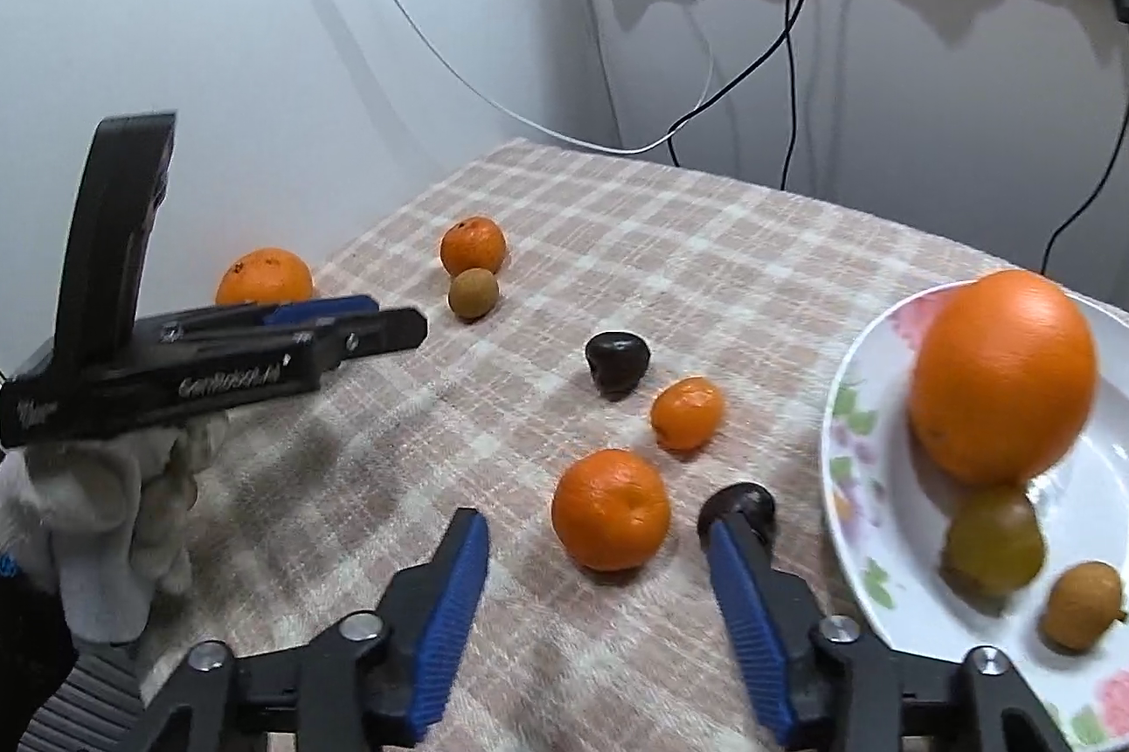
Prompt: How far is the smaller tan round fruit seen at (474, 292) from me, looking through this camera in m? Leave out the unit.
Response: 0.272

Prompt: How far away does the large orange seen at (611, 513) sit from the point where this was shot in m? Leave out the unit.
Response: 0.154

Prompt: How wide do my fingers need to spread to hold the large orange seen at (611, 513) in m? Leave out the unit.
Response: 0.036

